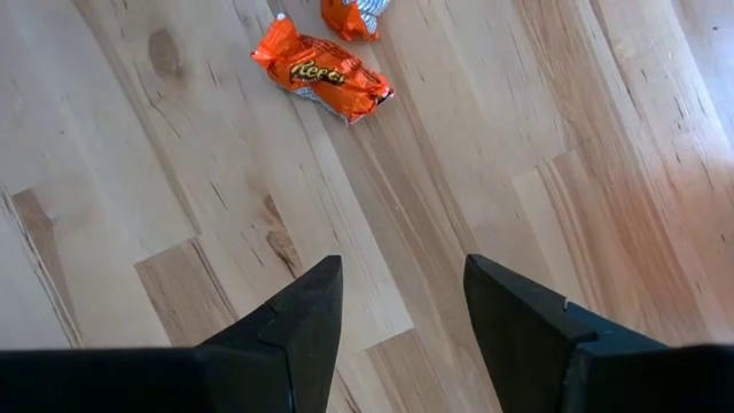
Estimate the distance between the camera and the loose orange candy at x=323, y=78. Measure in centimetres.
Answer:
~19.6 cm.
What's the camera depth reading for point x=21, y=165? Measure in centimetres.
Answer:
~20.7 cm.
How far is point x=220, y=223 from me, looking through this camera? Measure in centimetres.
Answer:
~21.3 cm.
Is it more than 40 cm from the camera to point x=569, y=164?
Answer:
No.
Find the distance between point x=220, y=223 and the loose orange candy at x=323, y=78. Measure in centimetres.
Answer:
~10.0 cm.
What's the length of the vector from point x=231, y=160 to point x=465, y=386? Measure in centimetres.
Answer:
~19.2 cm.
